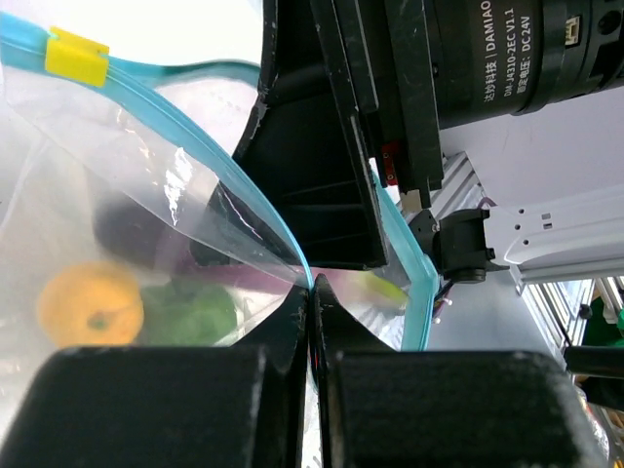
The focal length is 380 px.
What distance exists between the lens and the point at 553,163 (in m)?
0.671

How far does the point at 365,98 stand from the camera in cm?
10.8

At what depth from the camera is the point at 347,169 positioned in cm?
12.6

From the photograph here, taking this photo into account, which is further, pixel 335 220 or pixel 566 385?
pixel 335 220

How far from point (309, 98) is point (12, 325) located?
0.899 feet

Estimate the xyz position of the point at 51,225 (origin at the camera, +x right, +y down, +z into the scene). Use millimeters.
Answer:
(-197, -8, 281)

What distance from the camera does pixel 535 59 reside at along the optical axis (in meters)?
0.121

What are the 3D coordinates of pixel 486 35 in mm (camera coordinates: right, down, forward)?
(53, -62, 116)

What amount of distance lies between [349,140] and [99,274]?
0.251 metres

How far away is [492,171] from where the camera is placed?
740 millimetres

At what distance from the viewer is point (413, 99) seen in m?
0.117

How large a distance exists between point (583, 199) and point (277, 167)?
1.207 feet

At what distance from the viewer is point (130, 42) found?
373 millimetres

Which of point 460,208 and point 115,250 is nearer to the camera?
point 115,250

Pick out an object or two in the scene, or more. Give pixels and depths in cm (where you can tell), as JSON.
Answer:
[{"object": "crinkly clear bag", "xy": [117, 166]}, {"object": "lumpy green pepper", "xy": [190, 312]}, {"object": "round yellow pepper", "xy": [90, 302], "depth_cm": 28.0}]

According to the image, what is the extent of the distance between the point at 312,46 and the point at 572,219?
0.379 metres

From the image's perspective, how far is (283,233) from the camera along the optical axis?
144 mm

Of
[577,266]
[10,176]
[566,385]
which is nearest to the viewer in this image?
[566,385]
